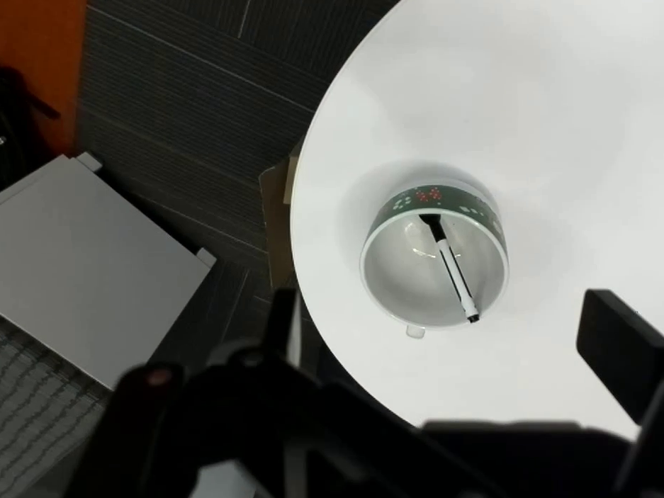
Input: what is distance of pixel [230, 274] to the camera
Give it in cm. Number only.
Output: 154.7
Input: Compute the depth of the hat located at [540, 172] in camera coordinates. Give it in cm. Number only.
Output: not visible
